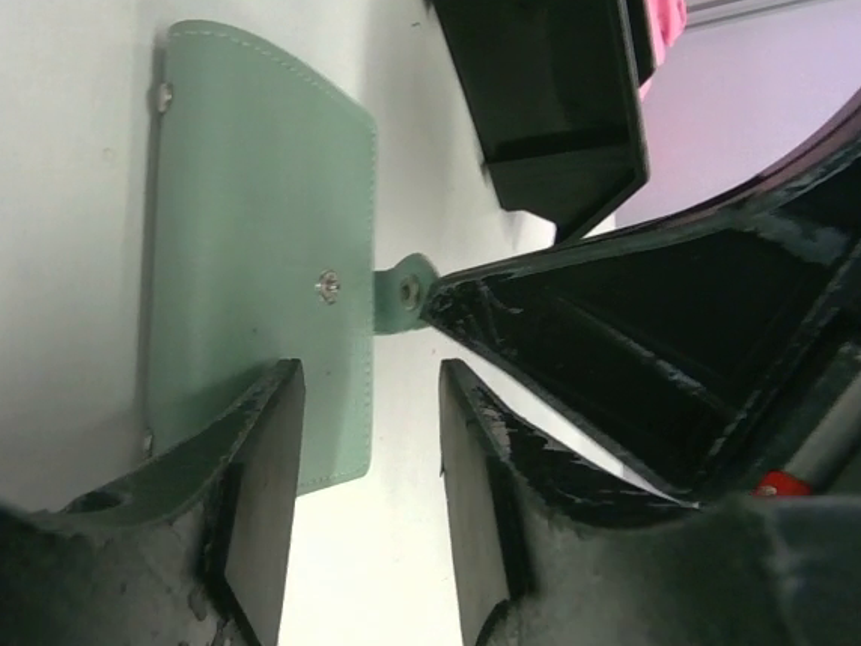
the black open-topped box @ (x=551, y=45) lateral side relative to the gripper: Right.
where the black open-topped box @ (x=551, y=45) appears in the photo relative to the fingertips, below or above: Above.
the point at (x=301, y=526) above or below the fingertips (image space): Below.
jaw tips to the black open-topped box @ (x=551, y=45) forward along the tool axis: 17.8 cm.
